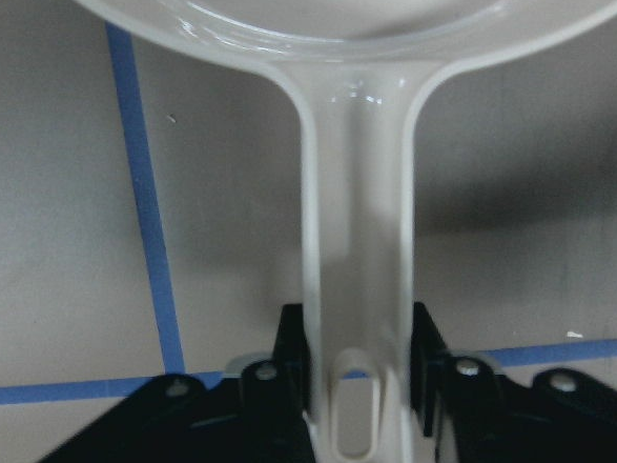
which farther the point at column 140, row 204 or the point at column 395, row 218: The point at column 140, row 204
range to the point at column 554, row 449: 4 inches
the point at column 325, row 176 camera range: 6 inches
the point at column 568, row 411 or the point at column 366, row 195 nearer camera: The point at column 568, row 411
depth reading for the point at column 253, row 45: 7 inches
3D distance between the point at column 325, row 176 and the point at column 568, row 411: 3 inches
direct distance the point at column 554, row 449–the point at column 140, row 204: 7 inches
